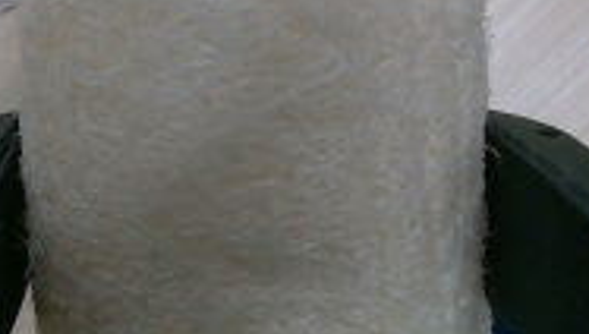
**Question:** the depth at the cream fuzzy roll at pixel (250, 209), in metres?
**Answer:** The range from the camera to the cream fuzzy roll at pixel (250, 209) is 0.077 m.

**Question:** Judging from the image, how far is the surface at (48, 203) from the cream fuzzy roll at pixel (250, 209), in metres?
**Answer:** The surface at (48, 203) and the cream fuzzy roll at pixel (250, 209) are 0.024 m apart.

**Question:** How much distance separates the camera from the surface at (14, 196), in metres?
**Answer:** The picture puts the surface at (14, 196) at a depth of 0.084 m.

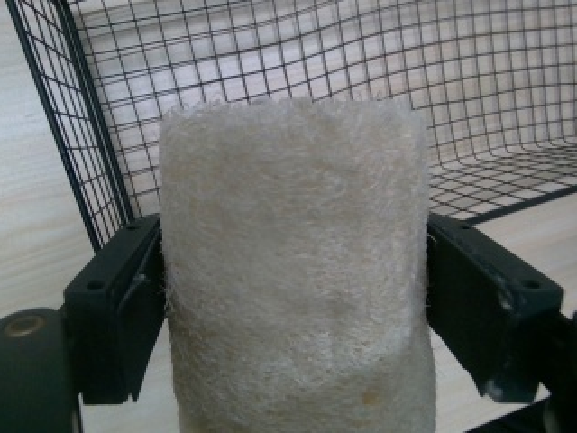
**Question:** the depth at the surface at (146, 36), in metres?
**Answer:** The range from the camera to the surface at (146, 36) is 0.205 m.

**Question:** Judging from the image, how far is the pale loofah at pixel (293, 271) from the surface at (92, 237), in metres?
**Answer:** The pale loofah at pixel (293, 271) and the surface at (92, 237) are 0.096 m apart.

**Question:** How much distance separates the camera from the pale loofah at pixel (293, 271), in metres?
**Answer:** The picture puts the pale loofah at pixel (293, 271) at a depth of 0.076 m.

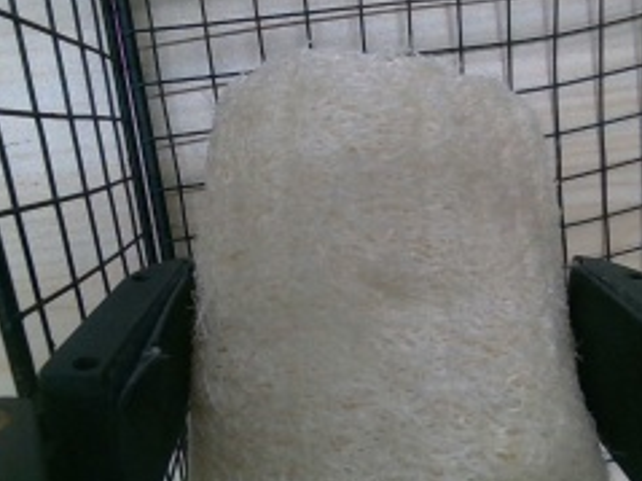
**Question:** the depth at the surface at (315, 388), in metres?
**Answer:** The range from the camera to the surface at (315, 388) is 0.076 m.

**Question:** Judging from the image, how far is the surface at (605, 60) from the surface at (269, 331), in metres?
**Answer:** The surface at (605, 60) and the surface at (269, 331) are 0.130 m apart.

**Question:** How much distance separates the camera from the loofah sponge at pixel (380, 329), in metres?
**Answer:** The picture puts the loofah sponge at pixel (380, 329) at a depth of 0.077 m.

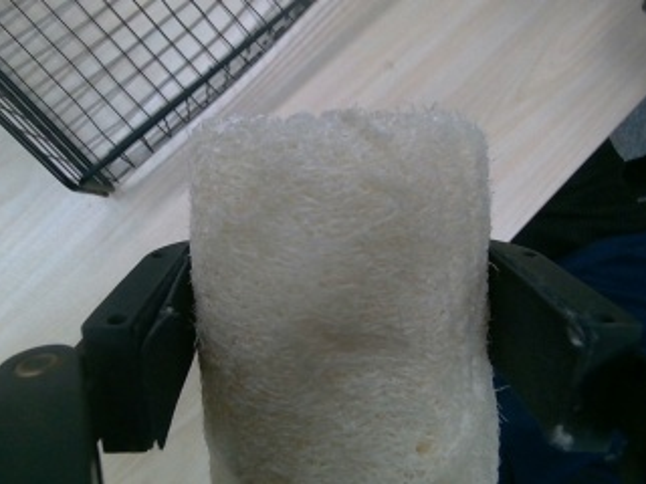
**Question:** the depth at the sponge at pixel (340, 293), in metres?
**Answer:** The range from the camera to the sponge at pixel (340, 293) is 0.076 m.

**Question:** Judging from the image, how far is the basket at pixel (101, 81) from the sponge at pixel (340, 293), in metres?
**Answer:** The basket at pixel (101, 81) and the sponge at pixel (340, 293) are 0.230 m apart.

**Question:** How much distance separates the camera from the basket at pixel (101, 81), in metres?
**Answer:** The picture puts the basket at pixel (101, 81) at a depth of 0.240 m.

